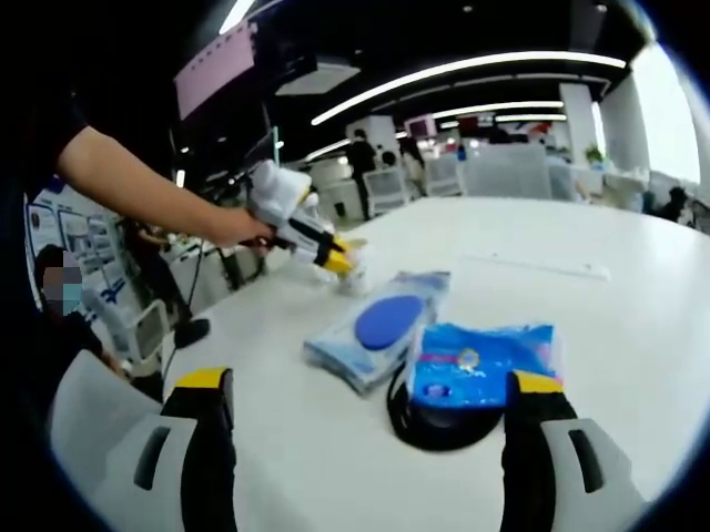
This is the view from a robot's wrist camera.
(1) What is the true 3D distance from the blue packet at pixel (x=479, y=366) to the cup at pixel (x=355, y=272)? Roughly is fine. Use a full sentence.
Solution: The blue packet at pixel (x=479, y=366) and the cup at pixel (x=355, y=272) sit about 252 mm from each other.
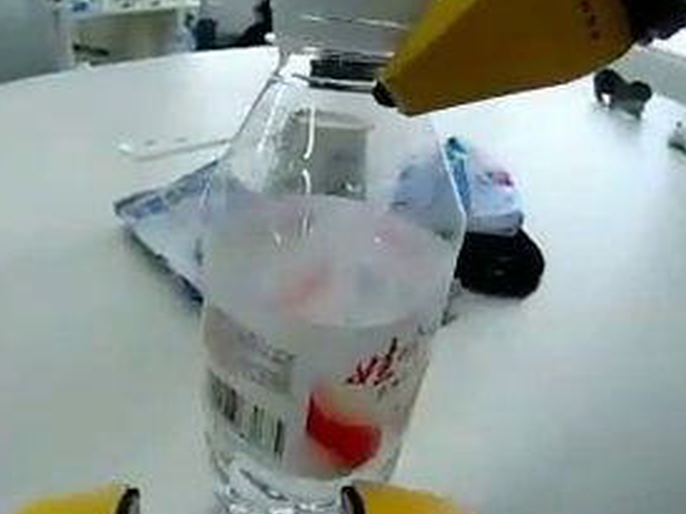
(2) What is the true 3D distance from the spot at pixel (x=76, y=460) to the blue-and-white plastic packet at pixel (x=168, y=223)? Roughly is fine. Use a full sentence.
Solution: The spot at pixel (x=76, y=460) and the blue-and-white plastic packet at pixel (x=168, y=223) sit about 193 mm from each other.
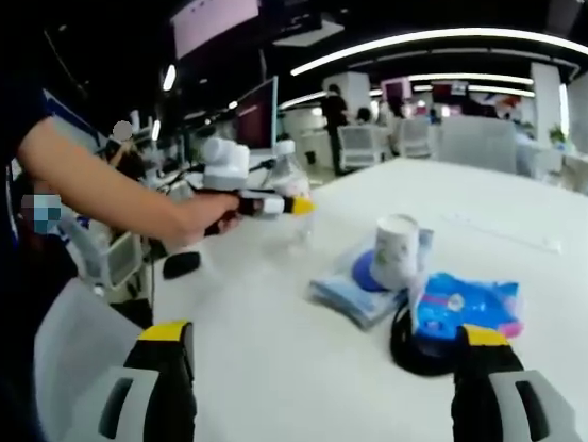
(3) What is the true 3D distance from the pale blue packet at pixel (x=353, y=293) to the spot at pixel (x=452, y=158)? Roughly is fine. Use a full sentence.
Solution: The pale blue packet at pixel (x=353, y=293) and the spot at pixel (x=452, y=158) sit about 1134 mm from each other.
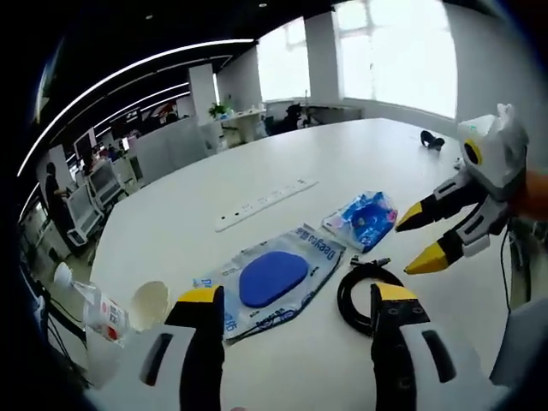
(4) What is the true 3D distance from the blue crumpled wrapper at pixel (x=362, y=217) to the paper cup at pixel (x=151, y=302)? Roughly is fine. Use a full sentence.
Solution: The blue crumpled wrapper at pixel (x=362, y=217) and the paper cup at pixel (x=151, y=302) sit about 372 mm from each other.
